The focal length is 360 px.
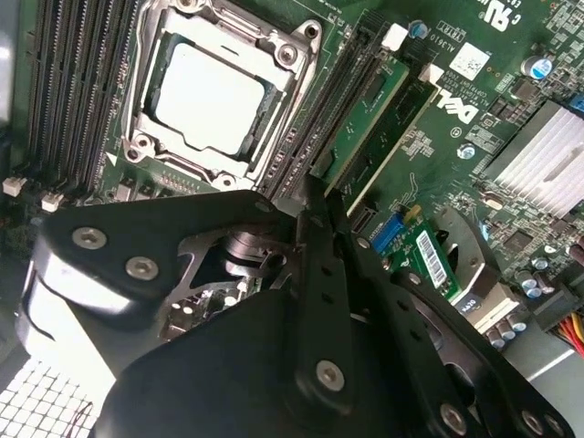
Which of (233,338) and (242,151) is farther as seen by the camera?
(242,151)

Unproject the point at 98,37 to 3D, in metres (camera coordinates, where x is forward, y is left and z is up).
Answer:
(0.160, 0.086, 0.080)

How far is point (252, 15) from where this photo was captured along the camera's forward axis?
149 mm

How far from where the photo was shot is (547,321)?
0.676 ft

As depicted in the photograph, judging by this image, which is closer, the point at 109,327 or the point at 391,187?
the point at 109,327

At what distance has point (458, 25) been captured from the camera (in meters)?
0.149

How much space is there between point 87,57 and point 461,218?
18.3cm

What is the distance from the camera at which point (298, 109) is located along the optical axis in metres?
0.170

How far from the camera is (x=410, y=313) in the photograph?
0.094 metres

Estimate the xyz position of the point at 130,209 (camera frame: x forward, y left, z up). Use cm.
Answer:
(8.8, 3.9, 0.2)

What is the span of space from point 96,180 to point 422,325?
18.5 centimetres

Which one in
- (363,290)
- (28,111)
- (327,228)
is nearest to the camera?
(363,290)

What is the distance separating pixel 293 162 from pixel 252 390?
13.5 centimetres

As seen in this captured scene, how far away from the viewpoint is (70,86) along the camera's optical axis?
0.173 meters

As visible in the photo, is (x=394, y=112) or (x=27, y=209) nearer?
(x=394, y=112)

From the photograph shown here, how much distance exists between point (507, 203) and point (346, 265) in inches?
4.80

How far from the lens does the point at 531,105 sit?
164 mm

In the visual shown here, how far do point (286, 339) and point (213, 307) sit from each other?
0.581 ft

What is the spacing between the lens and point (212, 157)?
182 millimetres

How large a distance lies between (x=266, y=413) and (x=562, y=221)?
20.0 cm

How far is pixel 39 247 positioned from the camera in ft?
0.230

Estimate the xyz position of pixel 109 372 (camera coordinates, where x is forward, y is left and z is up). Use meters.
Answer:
(0.066, 0.034, -0.029)

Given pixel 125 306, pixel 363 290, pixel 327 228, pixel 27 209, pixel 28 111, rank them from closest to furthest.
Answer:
pixel 125 306 → pixel 363 290 → pixel 327 228 → pixel 28 111 → pixel 27 209
